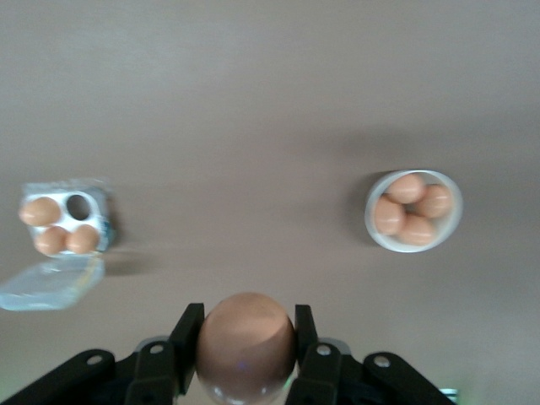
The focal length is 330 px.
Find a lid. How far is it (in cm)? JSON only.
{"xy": [53, 284], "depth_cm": 44.8}
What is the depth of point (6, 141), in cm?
45.9
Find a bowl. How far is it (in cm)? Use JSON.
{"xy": [445, 225], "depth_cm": 44.4}
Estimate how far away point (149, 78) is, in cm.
42.3
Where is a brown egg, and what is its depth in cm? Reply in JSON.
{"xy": [42, 211], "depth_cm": 44.4}
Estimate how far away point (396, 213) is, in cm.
43.3
